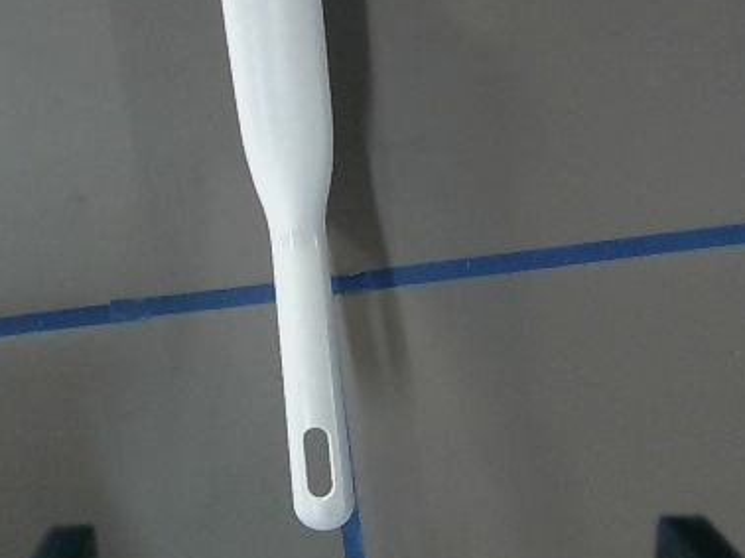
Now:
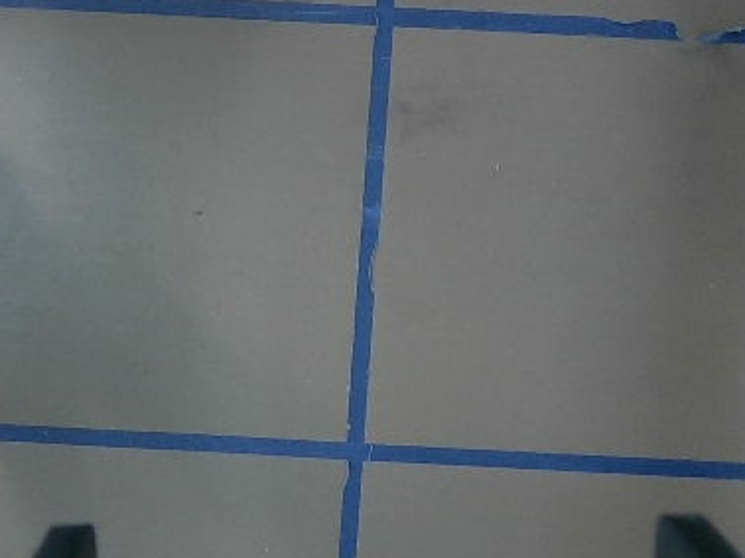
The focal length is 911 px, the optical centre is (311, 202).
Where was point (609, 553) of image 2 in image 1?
out of view
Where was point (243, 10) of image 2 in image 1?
out of view
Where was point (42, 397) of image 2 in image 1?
[460, 221]
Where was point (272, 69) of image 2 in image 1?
out of view
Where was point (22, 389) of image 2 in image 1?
[436, 216]
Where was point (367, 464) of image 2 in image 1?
out of view
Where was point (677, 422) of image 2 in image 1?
out of view
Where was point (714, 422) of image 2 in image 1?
out of view
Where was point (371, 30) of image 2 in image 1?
out of view
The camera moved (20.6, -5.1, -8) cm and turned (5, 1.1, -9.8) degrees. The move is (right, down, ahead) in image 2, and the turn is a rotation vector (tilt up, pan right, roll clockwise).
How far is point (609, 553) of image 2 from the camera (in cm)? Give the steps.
Match in image 1: out of view, so can't triangulate
Depth by eye ≈ 51.4 cm
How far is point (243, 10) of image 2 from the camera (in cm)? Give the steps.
Match in image 1: out of view, so can't triangulate
Depth by eye ≈ 47.8 cm
